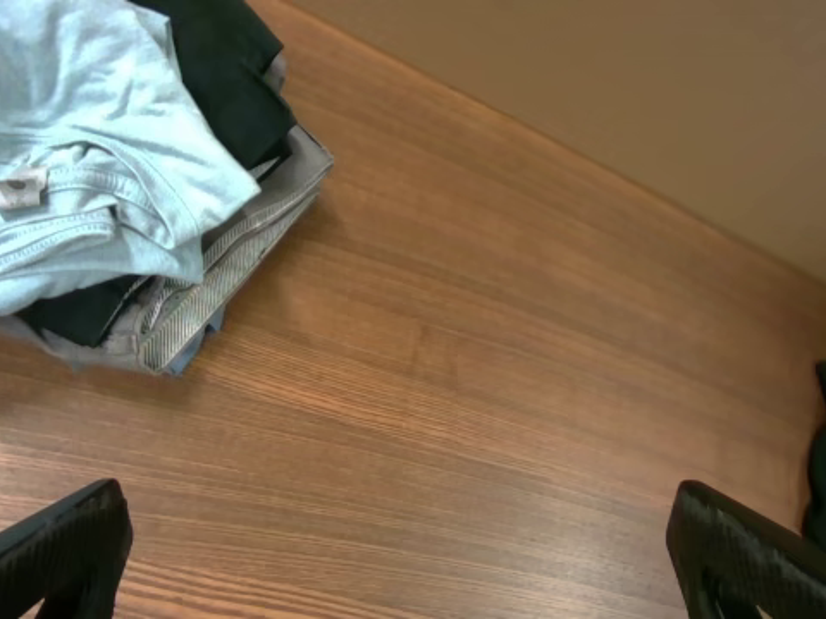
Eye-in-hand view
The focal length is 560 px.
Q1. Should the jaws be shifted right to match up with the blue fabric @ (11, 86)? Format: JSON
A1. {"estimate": false}

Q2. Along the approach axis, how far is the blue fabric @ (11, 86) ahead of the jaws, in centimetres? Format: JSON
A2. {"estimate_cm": 20.9}

